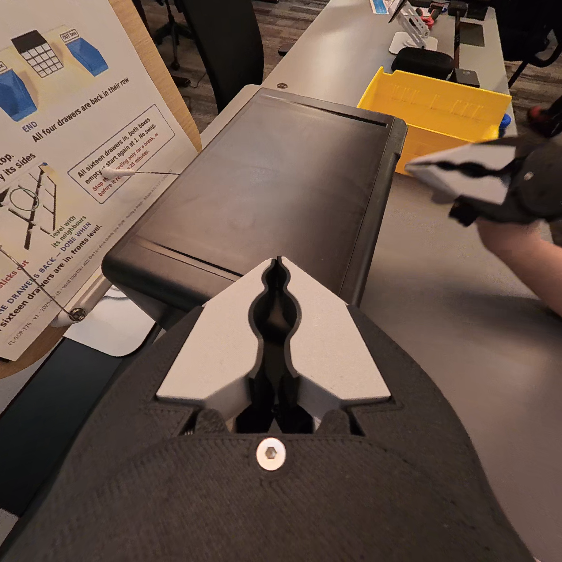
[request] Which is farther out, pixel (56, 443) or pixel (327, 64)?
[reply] Pixel (327, 64)
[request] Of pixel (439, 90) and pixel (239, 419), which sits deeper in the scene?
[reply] Pixel (439, 90)
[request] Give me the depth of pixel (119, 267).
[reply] About 15.4 cm
